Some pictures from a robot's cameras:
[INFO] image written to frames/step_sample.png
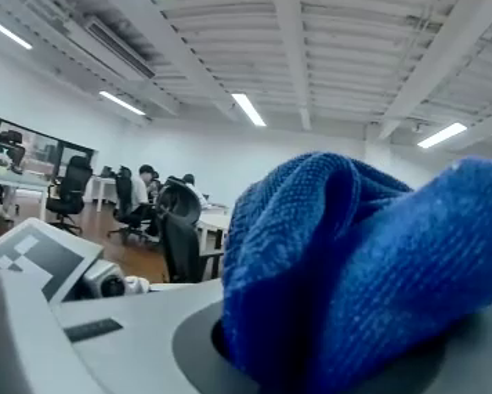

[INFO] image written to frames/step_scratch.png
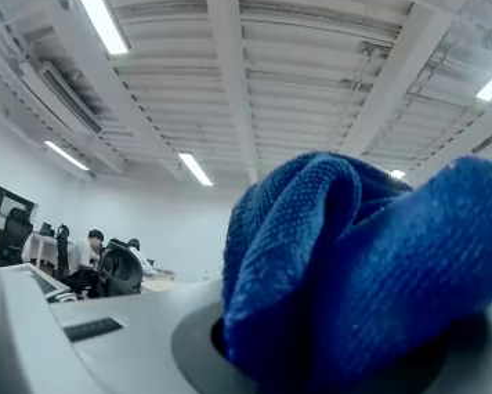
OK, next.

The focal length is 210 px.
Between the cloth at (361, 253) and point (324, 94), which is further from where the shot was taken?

In this photo, of point (324, 94) and the cloth at (361, 253), the more distant one is point (324, 94).

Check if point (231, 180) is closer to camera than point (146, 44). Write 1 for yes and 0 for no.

0

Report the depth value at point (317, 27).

Along the camera's viewing axis, point (317, 27) is 129cm out.

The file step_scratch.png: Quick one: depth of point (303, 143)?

The camera sees point (303, 143) at a depth of 306cm.

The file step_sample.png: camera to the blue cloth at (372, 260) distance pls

The estimated depth of the blue cloth at (372, 260) from the camera is 7cm.

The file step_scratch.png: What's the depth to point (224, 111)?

Point (224, 111) appears at a camera distance of 269cm.

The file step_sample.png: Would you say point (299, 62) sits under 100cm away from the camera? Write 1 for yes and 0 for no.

0

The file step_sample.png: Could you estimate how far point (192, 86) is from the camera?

Measured from the camera, point (192, 86) is 381cm away.

